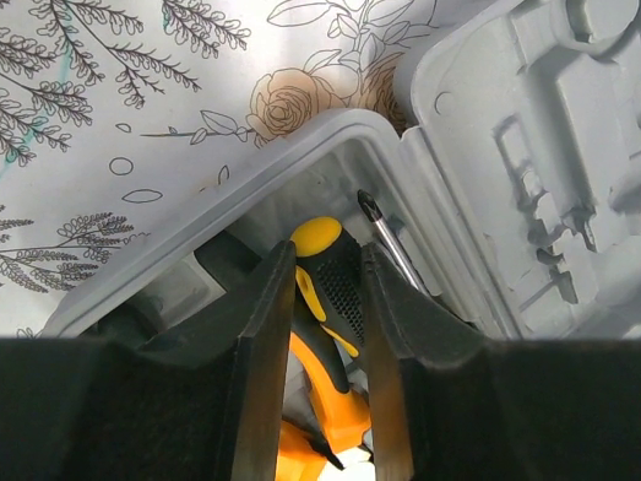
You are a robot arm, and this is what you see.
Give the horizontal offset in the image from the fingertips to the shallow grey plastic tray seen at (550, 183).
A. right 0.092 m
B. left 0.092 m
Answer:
A
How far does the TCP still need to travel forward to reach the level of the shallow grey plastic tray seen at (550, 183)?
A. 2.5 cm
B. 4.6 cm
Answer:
B
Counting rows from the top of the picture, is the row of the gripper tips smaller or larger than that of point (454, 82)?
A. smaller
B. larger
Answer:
B
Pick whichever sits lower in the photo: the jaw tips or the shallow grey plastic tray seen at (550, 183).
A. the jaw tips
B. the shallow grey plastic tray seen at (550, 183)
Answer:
A
